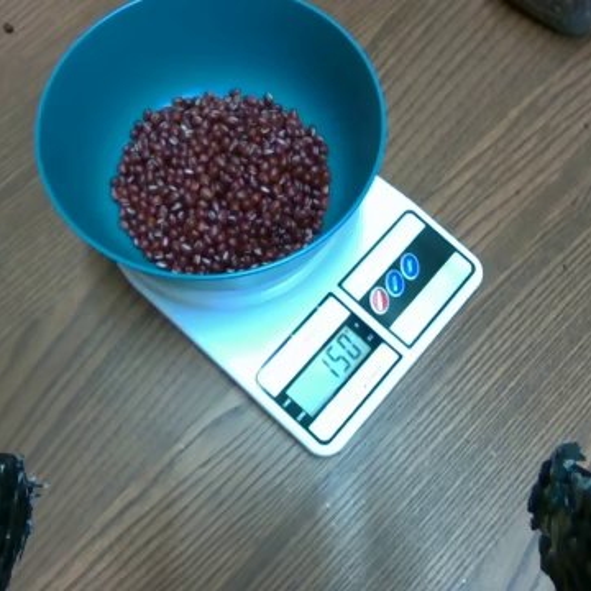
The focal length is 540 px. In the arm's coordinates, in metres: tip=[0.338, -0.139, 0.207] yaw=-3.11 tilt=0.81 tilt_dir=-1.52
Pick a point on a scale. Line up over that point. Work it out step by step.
Scale: pixel (317, 335)
Spot straight below the gripper: (292, 489)
Offset right in the picture ~ 0.013 m
Offset up in the picture ~ 0.083 m
Picture right, in the arm's axes = (cos(yaw), sin(yaw)) = (cos(-3.11), sin(-3.11)) = (-1.000, -0.032)
Picture up, in the arm's axes = (-sin(yaw), cos(yaw)) = (0.032, -1.000)
Move = offset right * picture right + offset up * picture up = 0.013 * (-1.000, -0.032) + 0.083 * (0.032, -1.000) = (-0.010, -0.083) m
New position = tip + move = (0.338, -0.139) + (-0.010, -0.083) = (0.328, -0.222) m
Distance to move = sqrt((-0.010)**2 + (-0.083)**2) = 0.084 m
Lined up before the move (within 0.02 m)? 0.084 >= 0.02, so no
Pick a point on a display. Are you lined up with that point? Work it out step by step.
Display: pixel (343, 353)
Spot straight below the gripper: (292, 489)
Offset right in the picture ~ 0.027 m
Offset up in the picture ~ 0.073 m
Picture right, in the arm's axes = (cos(yaw), sin(yaw)) = (cos(-3.11), sin(-3.11)) = (-1.000, -0.032)
Picture up, in the arm's axes = (-sin(yaw), cos(yaw)) = (0.032, -1.000)
Move = offset right * picture right + offset up * picture up = 0.027 * (-1.000, -0.032) + 0.073 * (0.032, -1.000) = (-0.025, -0.074) m
New position = tip + move = (0.338, -0.139) + (-0.025, -0.074) = (0.313, -0.213) m
Distance to move = sqrt((-0.025)**2 + (-0.074)**2) = 0.078 m
Lined up (within 0.02 m)? 0.078 >= 0.02, so no
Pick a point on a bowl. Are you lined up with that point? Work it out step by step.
Bowl: pixel (173, 48)
Spot straight below the gripper: (292, 489)
Offset right in the picture ~ -0.071 m
Offset up in the picture ~ 0.234 m
Picture right, in the arm's axes = (cos(yaw), sin(yaw)) = (cos(-3.11), sin(-3.11)) = (-1.000, -0.032)
Picture up, in the arm's axes = (-sin(yaw), cos(yaw)) = (0.032, -1.000)
Move = offset right * picture right + offset up * picture up = -0.071 * (-1.000, -0.032) + 0.234 * (0.032, -1.000) = (0.078, -0.232) m
New position = tip + move = (0.338, -0.139) + (0.078, -0.232) = (0.416, -0.371) m
Distance to move = sqrt(0.078**2 + (-0.232)**2) = 0.245 m
Lined up (within 0.02 m)? 0.245 >= 0.02, so no
